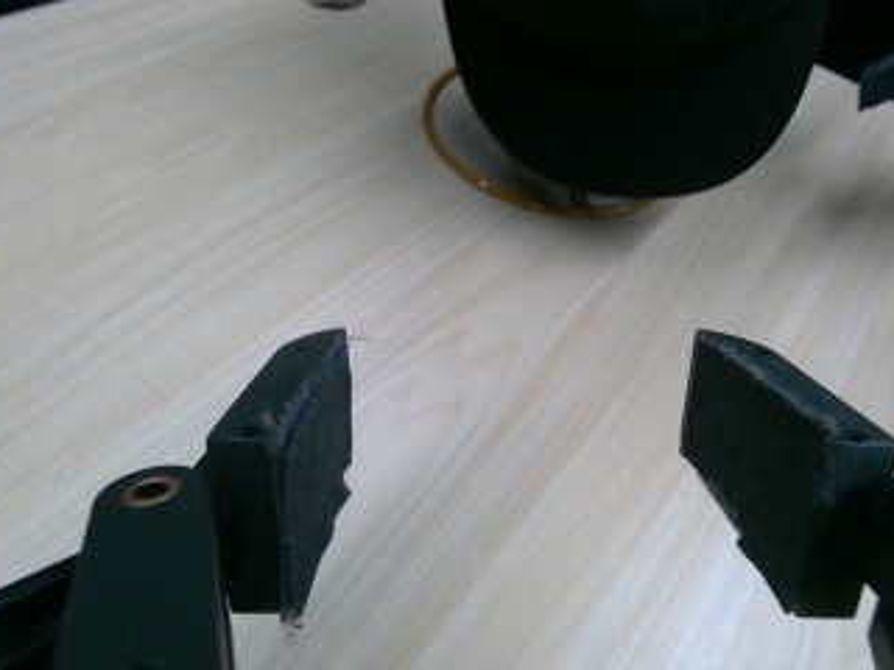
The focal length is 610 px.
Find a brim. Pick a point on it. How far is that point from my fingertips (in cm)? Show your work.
Where the fingertips would meet: pixel (521, 370), depth ≈ 11.2 cm
Brim: pixel (641, 118), depth ≈ 26.1 cm
Ahead = object depth - fingertip depth = 26.1 - 11.2 = 14.9 cm
Right of the fingertips ≈ 6.6 cm
Down from the fingertips ≈ -10.0 cm
Distance = √(ahead² + right² + down²) = √(14.9² + 6.6² + (-10.0)²) = 19.1 cm
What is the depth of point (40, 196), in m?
0.28
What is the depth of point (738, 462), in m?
0.09
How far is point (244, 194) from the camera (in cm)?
30.2
